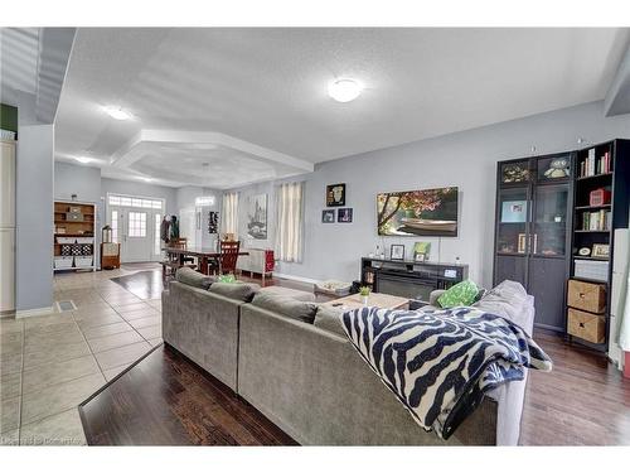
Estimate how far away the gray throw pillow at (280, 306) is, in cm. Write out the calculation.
Edge pixels: (252, 298), (316, 314)
Actual size ≈ 39.7 cm
Size in pixels = √((316 - 252)² + (314 - 298)²) = 66 px
Focal length ≈ 270 px
Depth = focal length · actual size / size in pixels = 270 · 39.7 / 66 = 162.4 cm
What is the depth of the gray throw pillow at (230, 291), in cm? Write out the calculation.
Edge pixels: (211, 283), (254, 294)
Actual size ≈ 32.6 cm
Size in pixels = √((254 - 211)² + (294 - 283)²) = 44 px
Depth = focal length · actual size / size in pixels = 270 · 32.6 / 44 = 200.0 cm
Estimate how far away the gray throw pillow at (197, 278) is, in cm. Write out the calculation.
Edge pixels: (176, 271), (210, 285)
Actual size ≈ 33.5 cm
Size in pixels = √((210 - 176)² + (285 - 271)²) = 37 px
Depth = focal length · actual size / size in pixels = 270 · 33.5 / 37 = 244.5 cm
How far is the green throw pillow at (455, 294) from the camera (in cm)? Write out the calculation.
Edge pixels: (439, 306), (477, 286)
Actual size ≈ 36.6 cm
Size in pixels = √((477 - 439)² + (306 - 286)²) = 43 px
Depth = focal length · actual size / size in pixels = 270 · 36.6 / 43 = 229.8 cm
